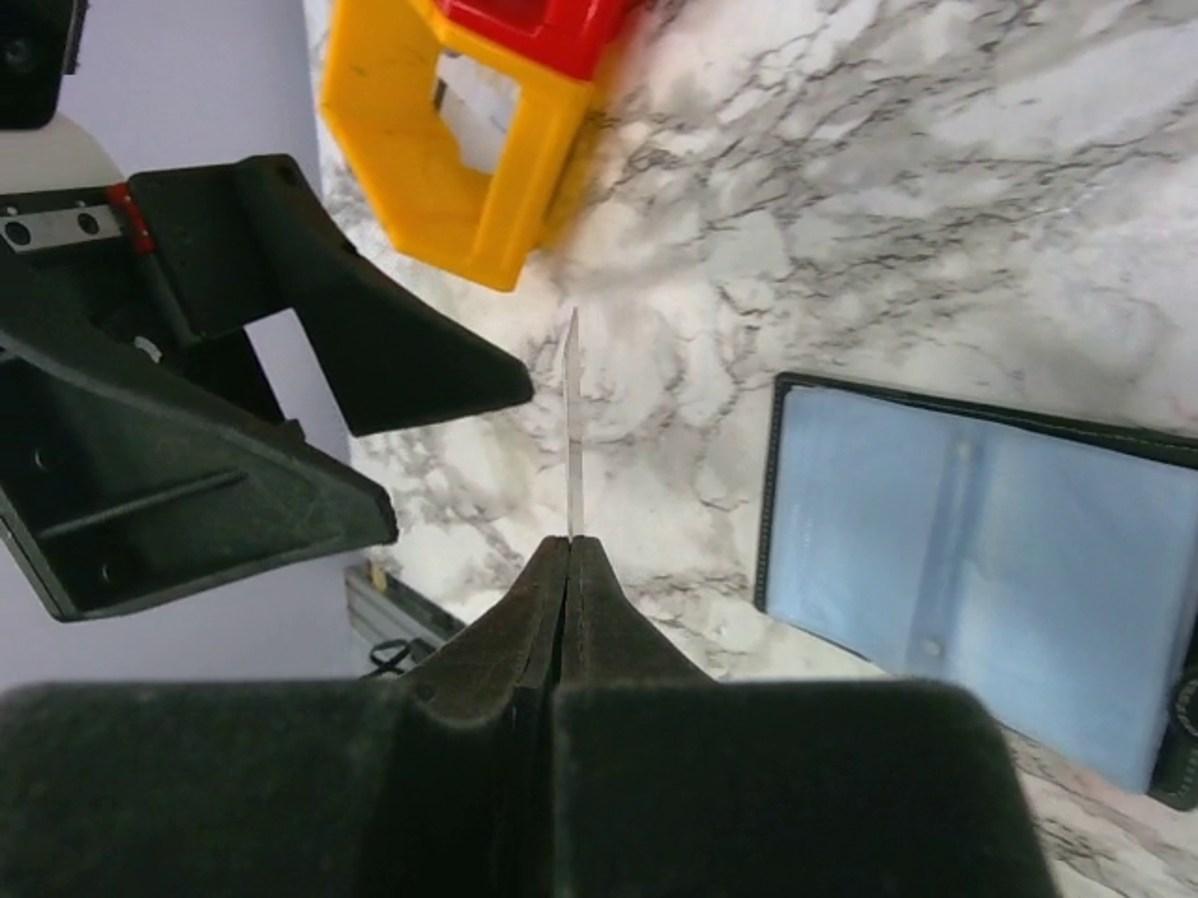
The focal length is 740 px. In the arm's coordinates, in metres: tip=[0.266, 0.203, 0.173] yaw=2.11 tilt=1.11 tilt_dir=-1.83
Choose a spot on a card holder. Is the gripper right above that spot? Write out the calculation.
Card holder: at (938, 509)
Spot straight below the gripper: (967, 462)
Offset right in the picture ≈ -0.009 m
Offset up in the picture ≈ -0.017 m
Picture right, in the arm's axes = (cos(yaw), sin(yaw)) = (cos(2.11), sin(2.11)) = (-0.513, 0.858)
Picture up, in the arm's axes = (-sin(yaw), cos(yaw)) = (-0.858, -0.513)
Move = offset right · picture right + offset up · picture up = -0.009 · (-0.513, 0.858) + (-0.017) · (-0.858, -0.513) = (0.019, 0.001) m
Target = tip + move = (0.266, 0.203) + (0.019, 0.001) = (0.285, 0.204) m
Length of the move = √(0.019² + 0.001²) = 0.019 m
Lined up (within 0.02 m)? 0.019 < 0.02, so yes
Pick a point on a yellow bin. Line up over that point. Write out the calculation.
Yellow bin: at (472, 223)
Spot straight below the gripper: (967, 462)
Offset right in the picture ≈ -0.275 m
Offset up in the picture ≈ 0.102 m
Picture right, in the arm's axes = (cos(yaw), sin(yaw)) = (cos(2.11), sin(2.11)) = (-0.513, 0.858)
Picture up, in the arm's axes = (-sin(yaw), cos(yaw)) = (-0.858, -0.513)
Move = offset right · picture right + offset up · picture up = -0.275 · (-0.513, 0.858) + 0.102 · (-0.858, -0.513) = (0.054, -0.288) m
Target = tip + move = (0.266, 0.203) + (0.054, -0.288) = (0.320, -0.085) m
Length of the move = √(0.054² + (-0.288)²) = 0.293 m
Lined up before moving (within 0.02 m)? 0.293 ≥ 0.02, so no
